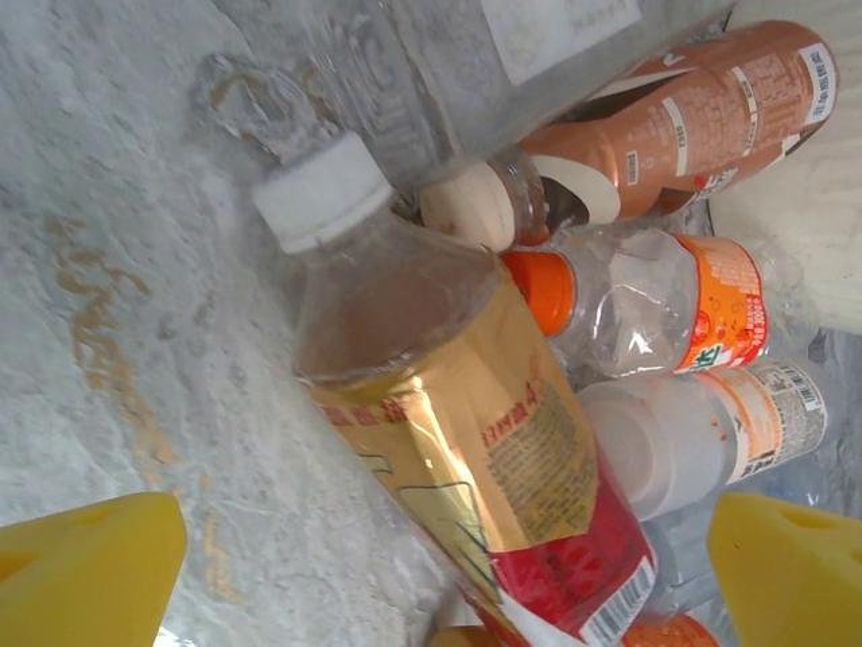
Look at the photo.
To approach the white-capped bottle at (445, 418) from the side away from the orange-capped bottle at (647, 303), do I come in from the right or left, in the camera view?
a) right b) left
b
Reading the image from left to right, which do you come to first, the orange-capped bottle at (647, 303) or the white-capped bottle at (445, 418)?
a) the orange-capped bottle b) the white-capped bottle
b
Would the lens need a longer focus distance for the orange-capped bottle at (647, 303) than for the white-capped bottle at (445, 418)?
a) yes b) no
a
Would a student be correct in claiming the camera is closer to the orange-capped bottle at (647, 303) than to the white-capped bottle at (445, 418)?
a) yes b) no
b
In pixel coordinates where y counts downward from the top row, which of the white-capped bottle at (445, 418) or the orange-capped bottle at (647, 303) has the smaller y value?
a) the white-capped bottle b) the orange-capped bottle
b
Does moving the brown bottle at (674, 128) to the image centre require increasing its x-coordinate?
a) no b) yes
a
